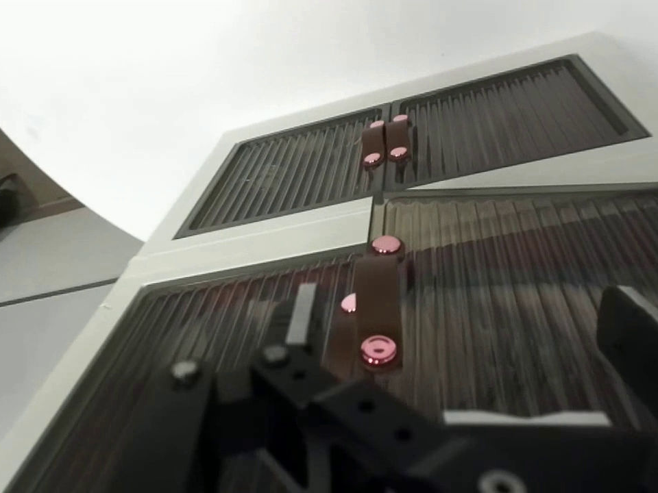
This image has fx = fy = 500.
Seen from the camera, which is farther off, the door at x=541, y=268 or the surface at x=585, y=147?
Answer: The surface at x=585, y=147
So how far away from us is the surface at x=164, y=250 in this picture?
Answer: 460 mm
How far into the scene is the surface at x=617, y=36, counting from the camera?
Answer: 537 mm
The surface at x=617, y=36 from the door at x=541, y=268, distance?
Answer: 397 mm
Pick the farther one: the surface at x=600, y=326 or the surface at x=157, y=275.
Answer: The surface at x=157, y=275
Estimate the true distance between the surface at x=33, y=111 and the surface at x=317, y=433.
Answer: 747 mm
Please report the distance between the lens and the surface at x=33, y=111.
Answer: 698 mm
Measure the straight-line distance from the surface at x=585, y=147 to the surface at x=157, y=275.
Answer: 352 mm
